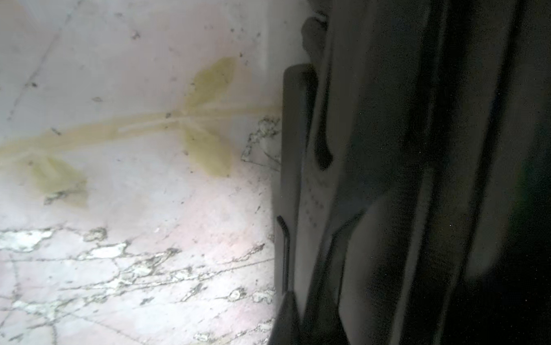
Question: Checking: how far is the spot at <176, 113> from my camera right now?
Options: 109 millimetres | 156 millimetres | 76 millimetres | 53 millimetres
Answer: 109 millimetres

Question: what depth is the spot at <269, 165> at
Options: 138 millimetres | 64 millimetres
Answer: 138 millimetres

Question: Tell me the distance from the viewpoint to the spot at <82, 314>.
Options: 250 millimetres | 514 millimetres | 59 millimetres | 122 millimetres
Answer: 122 millimetres

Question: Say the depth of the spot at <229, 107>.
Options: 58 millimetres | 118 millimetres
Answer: 118 millimetres

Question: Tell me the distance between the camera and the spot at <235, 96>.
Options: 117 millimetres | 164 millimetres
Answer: 117 millimetres

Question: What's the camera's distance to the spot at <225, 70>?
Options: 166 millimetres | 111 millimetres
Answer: 111 millimetres

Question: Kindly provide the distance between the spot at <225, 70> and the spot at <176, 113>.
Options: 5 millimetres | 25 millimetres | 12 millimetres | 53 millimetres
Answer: 25 millimetres

